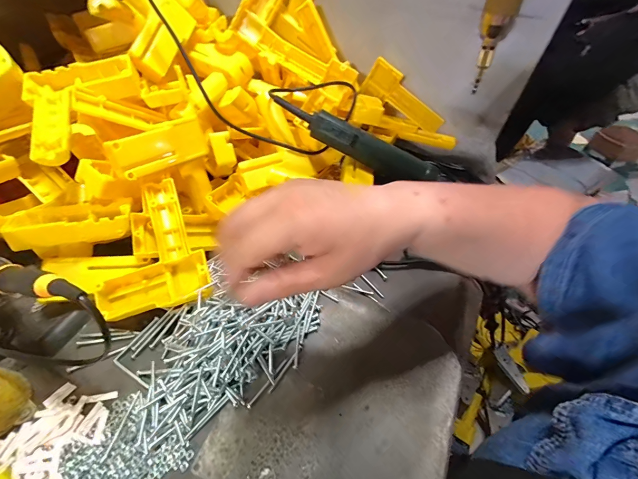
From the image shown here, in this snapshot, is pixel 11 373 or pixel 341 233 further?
pixel 11 373

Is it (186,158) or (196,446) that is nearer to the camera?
(196,446)

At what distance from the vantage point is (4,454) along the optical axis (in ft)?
0.85

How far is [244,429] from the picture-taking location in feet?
0.93

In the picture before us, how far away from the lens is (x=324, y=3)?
495mm

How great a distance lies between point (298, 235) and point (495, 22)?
41.4 cm

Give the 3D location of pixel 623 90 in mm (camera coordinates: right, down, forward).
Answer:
(1039, -506, 1045)

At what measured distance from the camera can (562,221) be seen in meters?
0.25

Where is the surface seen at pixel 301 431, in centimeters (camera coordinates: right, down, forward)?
(-1.6, 17.6, 28.1)

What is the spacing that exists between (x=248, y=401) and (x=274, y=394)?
0.03 m

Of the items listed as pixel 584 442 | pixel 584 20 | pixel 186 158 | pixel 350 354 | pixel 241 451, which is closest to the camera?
pixel 584 442

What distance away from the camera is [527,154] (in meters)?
1.12

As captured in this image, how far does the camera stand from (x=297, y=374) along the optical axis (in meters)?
0.32

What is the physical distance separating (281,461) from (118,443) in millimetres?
144

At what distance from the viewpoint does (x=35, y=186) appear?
0.40 metres

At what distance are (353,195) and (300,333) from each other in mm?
205

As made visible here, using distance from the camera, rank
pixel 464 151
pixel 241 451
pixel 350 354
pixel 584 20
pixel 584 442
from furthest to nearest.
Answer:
pixel 584 20 > pixel 464 151 > pixel 350 354 > pixel 241 451 > pixel 584 442

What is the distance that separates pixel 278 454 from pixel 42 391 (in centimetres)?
23.8

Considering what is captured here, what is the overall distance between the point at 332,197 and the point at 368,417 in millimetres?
233

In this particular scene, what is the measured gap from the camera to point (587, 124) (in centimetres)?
121.5

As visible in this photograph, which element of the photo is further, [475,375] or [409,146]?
[475,375]

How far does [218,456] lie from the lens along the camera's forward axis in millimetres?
270

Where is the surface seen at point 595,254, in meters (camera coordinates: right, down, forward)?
(0.201, 0.011, 0.222)
